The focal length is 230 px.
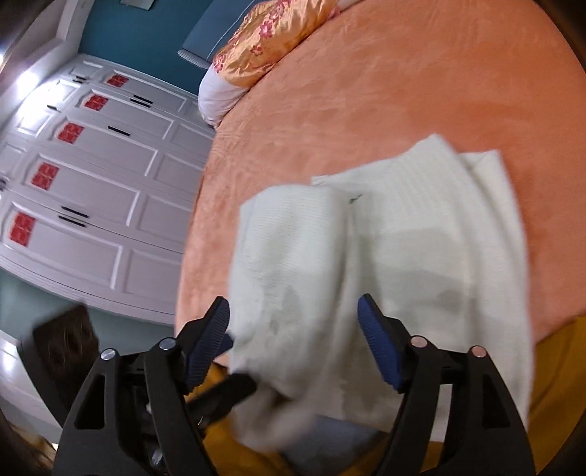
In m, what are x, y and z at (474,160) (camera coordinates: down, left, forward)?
(-0.067, -0.153, 0.137)

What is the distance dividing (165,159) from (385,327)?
1813mm

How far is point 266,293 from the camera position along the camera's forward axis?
0.203 m

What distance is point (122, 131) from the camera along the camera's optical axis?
1.220 metres

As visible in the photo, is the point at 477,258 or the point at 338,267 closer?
the point at 477,258

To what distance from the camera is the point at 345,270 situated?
0.171 meters

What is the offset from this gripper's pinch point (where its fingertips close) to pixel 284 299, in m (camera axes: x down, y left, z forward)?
(0.013, 0.009, 0.057)

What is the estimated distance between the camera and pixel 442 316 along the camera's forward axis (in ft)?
0.412

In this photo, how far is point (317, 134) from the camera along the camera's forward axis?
0.351m

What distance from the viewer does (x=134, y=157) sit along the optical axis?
126.2cm

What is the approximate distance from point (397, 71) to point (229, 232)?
46.4 centimetres

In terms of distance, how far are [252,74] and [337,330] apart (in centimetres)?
108.5

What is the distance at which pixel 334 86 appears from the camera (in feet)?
1.187

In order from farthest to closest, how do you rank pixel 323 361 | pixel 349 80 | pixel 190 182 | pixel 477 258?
pixel 190 182, pixel 349 80, pixel 323 361, pixel 477 258

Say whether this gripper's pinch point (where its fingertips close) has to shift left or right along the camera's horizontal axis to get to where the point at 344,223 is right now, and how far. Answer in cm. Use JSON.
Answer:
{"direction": "right", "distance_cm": 4.0}

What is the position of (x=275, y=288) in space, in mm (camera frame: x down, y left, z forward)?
(42, 16, 196)

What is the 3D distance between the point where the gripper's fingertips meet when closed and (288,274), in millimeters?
61

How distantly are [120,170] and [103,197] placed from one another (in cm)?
23.3

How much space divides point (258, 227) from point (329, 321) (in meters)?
0.112

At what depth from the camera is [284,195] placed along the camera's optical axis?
8.23 inches

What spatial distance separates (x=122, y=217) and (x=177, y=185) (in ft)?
1.578

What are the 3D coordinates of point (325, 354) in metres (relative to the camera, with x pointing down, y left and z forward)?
(0.087, -0.024, 0.156)

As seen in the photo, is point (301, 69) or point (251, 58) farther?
point (251, 58)

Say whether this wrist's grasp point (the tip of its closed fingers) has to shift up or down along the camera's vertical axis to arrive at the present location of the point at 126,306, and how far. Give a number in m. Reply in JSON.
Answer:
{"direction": "down", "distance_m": 0.362}

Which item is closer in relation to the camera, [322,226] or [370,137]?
[322,226]

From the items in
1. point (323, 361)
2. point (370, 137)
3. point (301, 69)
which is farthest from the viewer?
point (301, 69)

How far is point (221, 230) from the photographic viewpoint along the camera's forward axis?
546 mm
